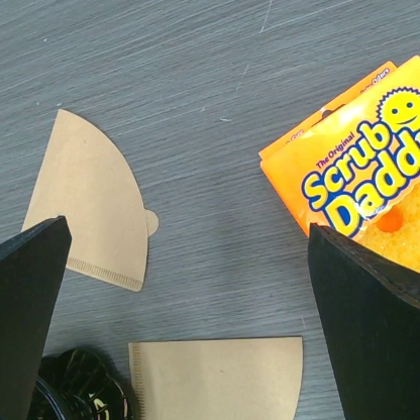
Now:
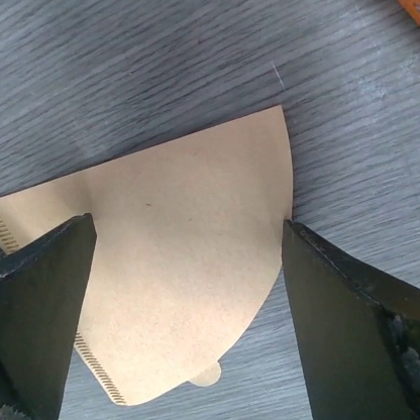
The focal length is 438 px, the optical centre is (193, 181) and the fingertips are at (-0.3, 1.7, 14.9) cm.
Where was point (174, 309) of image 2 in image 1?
out of view
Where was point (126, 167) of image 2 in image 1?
[217, 345]
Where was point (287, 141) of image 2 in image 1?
[301, 358]
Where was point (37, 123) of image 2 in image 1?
[182, 310]
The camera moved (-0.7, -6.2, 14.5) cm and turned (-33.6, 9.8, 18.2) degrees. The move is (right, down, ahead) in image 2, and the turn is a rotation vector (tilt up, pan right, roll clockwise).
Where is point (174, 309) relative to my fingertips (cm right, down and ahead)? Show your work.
In image 1: out of view, so can't triangulate
Depth by eye: about 17.5 cm
Right of the camera = (x - centre x) * depth / focal length = (174 - 193) * 17.5 / 438 = -0.8 cm
Down from the camera = (y - centre y) * depth / focal length = (309 - 181) * 17.5 / 438 = 5.1 cm
From the fingertips = (right, down, depth) - fingertips = (-0.8, 5.1, 17.5) - (-0.3, 1.7, 14.9) = (-0.5, 3.4, 2.6) cm
Would closing now pinch that exact spot? no
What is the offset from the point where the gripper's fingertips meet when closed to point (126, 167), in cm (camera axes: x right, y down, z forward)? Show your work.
In image 1: (217, 345)
Lens distortion: small
Without the rotation = (217, 345) rotated by (33.6, -9.8, -18.2) degrees = (149, 80)
Disparity in y = 80 - 167 = -87 px
Pixels from centre = 80 - 181 = -101 px
Depth = (focal length * move down - pixels from centre * move ahead) / disparity = (438 * (-6.2) - (-101) * 14.5) / (-87) = (-2715.6 - (-1464.5)) / (-87) = -1251.1 / (-87) = 14.4 cm
Right of the camera = (x - centre x) * depth / focal length = (126 - 193) * 14.4 / 438 = -2.2 cm
Down from the camera = (y - centre y) * depth / focal length = (167 - 181) * 14.4 / 438 = -0.5 cm
From the fingertips = (right, down, depth) - fingertips = (-2.2, -0.5, 14.4) - (-0.3, 1.7, 14.9) = (-1.9, -2.2, -0.5) cm
Would closing now pinch that exact spot? maybe
